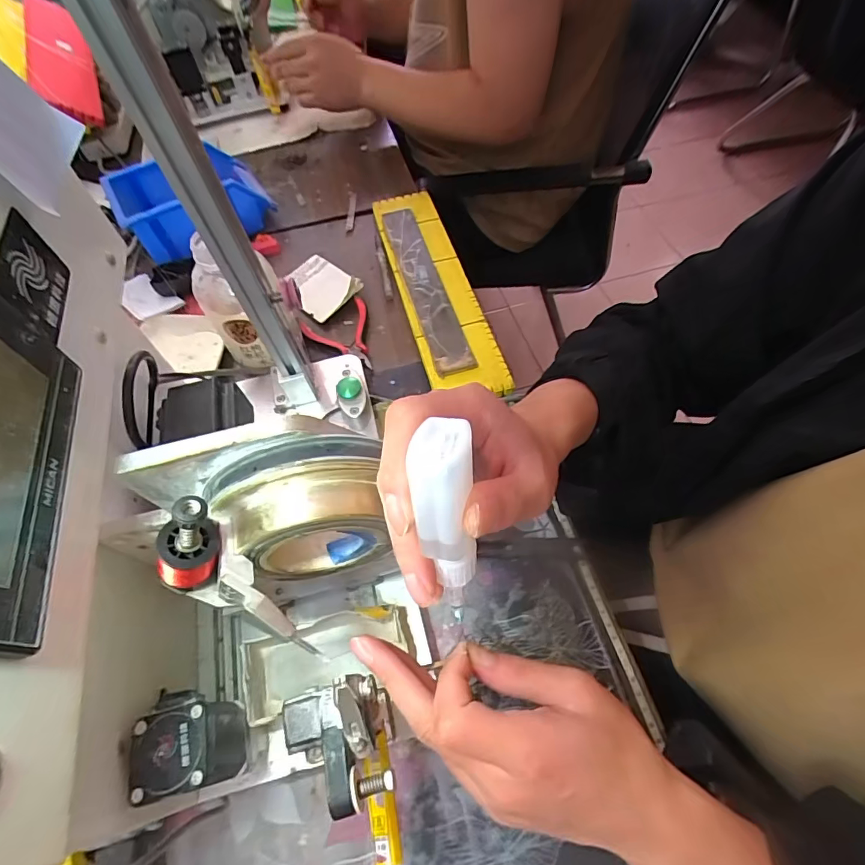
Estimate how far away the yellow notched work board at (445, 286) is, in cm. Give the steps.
Edges: (410, 194), (500, 396)
True span across the line of sight ~ 26.1 cm
Apparent span = sqrt((500 - 410)**2 + (396 - 194)**2) = 221 px
Focal length ~ 470 px
Depth = focal length * true span / apparent span = 470 * 26.1 / 221 = 55.5 cm
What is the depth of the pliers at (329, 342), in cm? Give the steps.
Edges: (299, 322), (367, 322)
True span across the line of sight ~ 7.7 cm
Apparent span = 367 - 299 = 68 px
Depth = focal length * true span / apparent span = 470 * 7.7 / 68 = 53.2 cm
